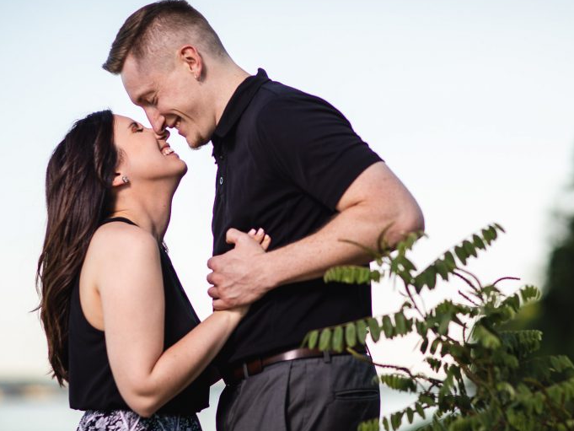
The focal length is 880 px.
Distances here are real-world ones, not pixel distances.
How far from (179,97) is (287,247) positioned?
39.9 inches

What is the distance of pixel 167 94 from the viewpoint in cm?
405

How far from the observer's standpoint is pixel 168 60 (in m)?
4.05

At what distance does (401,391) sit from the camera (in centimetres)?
286

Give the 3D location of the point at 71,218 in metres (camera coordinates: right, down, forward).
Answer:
(-0.93, 0.01, 3.85)

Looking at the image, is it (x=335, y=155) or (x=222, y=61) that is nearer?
(x=335, y=155)

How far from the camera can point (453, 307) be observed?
2628 millimetres

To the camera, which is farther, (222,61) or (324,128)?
(222,61)

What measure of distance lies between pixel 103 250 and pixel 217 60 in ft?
3.59

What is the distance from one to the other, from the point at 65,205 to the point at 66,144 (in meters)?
0.30

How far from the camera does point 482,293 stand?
8.66 feet

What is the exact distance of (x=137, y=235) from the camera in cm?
365

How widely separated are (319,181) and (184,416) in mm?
1204

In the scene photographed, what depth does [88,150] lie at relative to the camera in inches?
156

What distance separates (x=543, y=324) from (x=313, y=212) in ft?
156

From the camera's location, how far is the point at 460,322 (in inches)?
105

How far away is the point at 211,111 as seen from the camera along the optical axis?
4041mm

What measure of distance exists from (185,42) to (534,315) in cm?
5860

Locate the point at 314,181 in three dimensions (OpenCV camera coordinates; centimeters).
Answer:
(11, -13, 347)

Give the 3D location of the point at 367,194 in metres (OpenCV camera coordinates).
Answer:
(0.30, -0.08, 3.33)
